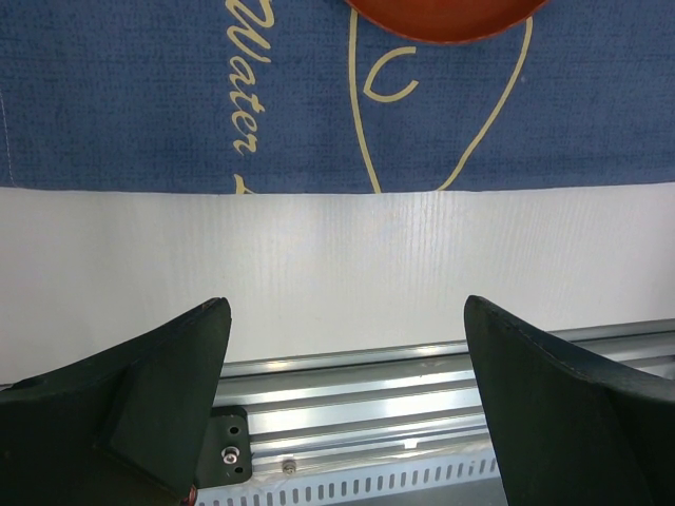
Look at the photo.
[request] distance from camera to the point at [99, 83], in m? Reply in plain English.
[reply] 0.219 meters, roughly.
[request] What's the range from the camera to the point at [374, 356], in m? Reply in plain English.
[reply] About 0.322 meters.
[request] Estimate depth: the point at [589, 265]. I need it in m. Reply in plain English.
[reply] Somewhere near 0.327 meters.
